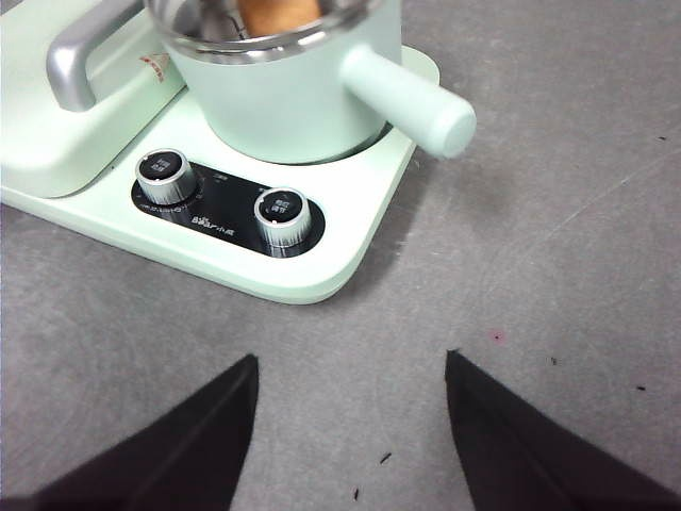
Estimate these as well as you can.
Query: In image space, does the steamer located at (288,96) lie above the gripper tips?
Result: yes
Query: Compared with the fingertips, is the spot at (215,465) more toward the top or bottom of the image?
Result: bottom
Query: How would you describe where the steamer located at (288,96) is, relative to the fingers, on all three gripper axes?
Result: 1.4 inches left, then 2.2 inches up, then 7.8 inches forward
